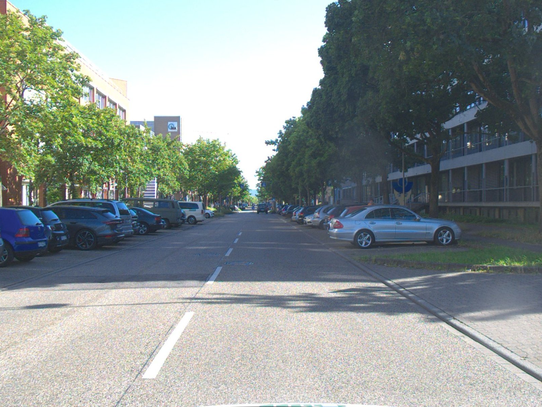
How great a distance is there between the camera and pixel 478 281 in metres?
10.2

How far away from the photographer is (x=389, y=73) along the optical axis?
1672cm

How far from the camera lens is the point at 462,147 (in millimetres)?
47144

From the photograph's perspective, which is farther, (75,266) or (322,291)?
(75,266)

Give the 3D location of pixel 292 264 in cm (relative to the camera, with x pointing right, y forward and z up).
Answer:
(56, 1452, -153)

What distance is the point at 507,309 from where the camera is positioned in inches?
310

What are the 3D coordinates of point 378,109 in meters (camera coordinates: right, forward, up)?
(4.19, 21.25, 3.48)

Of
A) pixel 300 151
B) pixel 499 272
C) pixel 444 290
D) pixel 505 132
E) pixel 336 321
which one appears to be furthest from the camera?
pixel 300 151

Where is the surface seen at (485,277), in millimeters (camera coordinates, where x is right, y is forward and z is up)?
(4231, 10759, -1388)

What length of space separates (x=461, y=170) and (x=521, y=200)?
13800mm

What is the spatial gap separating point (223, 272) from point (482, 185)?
3820 cm

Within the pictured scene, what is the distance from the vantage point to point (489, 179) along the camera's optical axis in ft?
145

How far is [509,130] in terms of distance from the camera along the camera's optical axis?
24.3 meters

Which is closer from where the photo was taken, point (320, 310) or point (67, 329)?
point (67, 329)

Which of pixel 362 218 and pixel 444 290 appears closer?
pixel 444 290

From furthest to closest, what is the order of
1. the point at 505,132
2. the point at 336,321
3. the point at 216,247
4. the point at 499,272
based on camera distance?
the point at 505,132
the point at 216,247
the point at 499,272
the point at 336,321

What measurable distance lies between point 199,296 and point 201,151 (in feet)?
229

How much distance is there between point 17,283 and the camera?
11358 millimetres

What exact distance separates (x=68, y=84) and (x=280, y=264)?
18.6 meters

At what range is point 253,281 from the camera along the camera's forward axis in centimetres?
1113

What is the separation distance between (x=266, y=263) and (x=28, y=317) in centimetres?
761

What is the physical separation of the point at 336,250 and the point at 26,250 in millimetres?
9844

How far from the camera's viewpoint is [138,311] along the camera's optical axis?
788 centimetres
